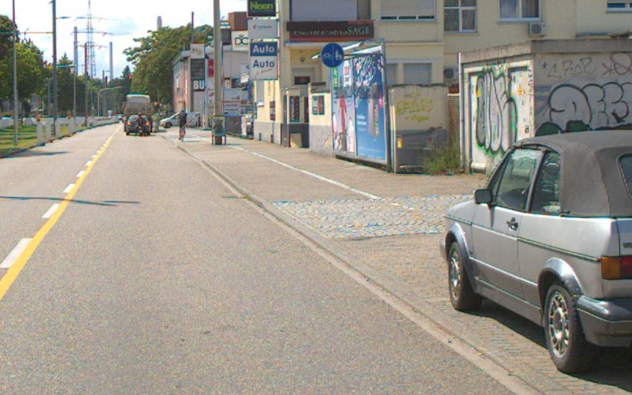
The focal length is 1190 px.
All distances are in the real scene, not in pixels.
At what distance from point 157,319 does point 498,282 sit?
258 centimetres

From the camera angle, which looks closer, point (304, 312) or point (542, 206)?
point (542, 206)

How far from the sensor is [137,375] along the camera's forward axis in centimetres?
705

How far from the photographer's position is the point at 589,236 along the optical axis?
289 inches

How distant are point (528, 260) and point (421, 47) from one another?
44.1 m

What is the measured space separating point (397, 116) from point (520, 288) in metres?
21.0

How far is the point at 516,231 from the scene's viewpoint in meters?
8.67

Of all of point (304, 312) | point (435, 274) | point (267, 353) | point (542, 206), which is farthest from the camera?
point (435, 274)

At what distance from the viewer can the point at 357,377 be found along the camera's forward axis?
7.31m

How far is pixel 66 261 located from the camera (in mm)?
12302

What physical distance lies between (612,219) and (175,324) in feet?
10.9

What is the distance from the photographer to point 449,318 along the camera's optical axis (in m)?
9.49

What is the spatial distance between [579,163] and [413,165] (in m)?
21.5

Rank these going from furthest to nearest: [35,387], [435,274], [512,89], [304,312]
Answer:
[512,89]
[435,274]
[304,312]
[35,387]

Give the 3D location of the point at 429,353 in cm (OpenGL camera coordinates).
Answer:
(74, -98, -810)

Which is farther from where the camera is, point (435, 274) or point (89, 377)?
point (435, 274)

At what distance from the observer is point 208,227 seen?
16401mm

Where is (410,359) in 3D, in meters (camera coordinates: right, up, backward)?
(0.60, -0.98, -7.86)

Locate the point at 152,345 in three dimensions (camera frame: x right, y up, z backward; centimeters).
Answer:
(-109, -95, -798)

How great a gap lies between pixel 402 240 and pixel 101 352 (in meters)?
7.31

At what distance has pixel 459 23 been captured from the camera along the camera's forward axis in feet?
175

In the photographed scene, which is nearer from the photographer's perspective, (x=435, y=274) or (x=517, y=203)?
(x=517, y=203)

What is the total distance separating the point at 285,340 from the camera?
8.38 m
